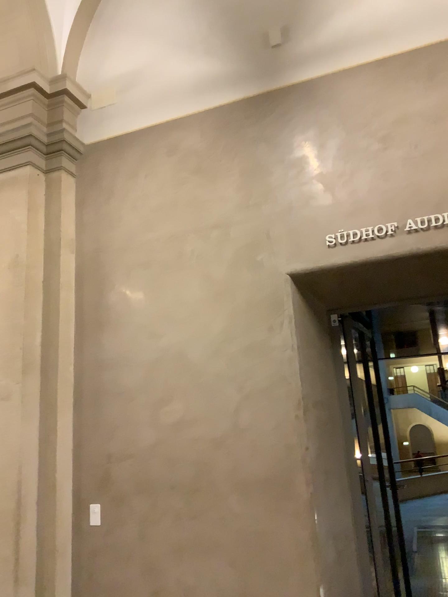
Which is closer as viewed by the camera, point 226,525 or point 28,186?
point 226,525

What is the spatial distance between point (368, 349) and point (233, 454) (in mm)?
1877

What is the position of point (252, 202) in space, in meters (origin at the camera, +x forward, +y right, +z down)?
(3.73, 0.22, -0.67)

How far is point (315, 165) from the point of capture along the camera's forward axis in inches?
142

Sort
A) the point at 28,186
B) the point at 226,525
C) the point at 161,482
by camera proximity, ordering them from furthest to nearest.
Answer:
1. the point at 28,186
2. the point at 161,482
3. the point at 226,525

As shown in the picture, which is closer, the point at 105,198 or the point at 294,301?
the point at 294,301

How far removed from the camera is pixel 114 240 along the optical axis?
13.5 ft

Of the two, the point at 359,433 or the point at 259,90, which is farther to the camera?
the point at 359,433

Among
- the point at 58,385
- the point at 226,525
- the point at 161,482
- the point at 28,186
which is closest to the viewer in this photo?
the point at 226,525

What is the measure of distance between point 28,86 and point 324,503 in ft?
13.5

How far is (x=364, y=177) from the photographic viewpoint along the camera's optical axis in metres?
3.46

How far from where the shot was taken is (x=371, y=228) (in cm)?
336

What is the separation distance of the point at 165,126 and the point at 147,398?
225 centimetres

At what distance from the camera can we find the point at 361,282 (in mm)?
3533

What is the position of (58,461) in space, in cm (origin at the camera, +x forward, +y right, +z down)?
(370, -123, 127)

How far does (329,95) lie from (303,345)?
6.10 ft

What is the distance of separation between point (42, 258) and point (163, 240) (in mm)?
996

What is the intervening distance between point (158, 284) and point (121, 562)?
2005 mm

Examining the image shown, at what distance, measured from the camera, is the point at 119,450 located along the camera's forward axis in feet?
12.1

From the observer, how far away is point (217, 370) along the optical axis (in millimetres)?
3547

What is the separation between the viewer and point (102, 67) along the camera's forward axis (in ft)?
14.9

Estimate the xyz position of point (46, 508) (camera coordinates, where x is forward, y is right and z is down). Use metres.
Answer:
(3.62, -1.28, 1.58)

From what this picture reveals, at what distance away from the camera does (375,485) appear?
4348mm
